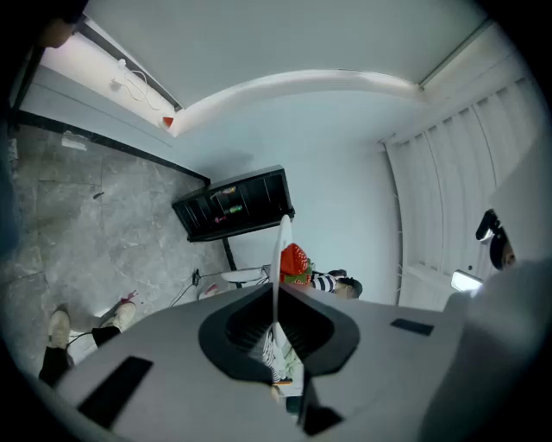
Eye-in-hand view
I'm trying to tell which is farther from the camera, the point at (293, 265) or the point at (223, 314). the point at (293, 265)
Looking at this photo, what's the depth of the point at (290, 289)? about 96 millimeters
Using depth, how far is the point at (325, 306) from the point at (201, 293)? about 1564 millimeters
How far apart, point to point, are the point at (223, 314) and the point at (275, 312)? about 53 millimeters
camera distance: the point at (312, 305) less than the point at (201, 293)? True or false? true
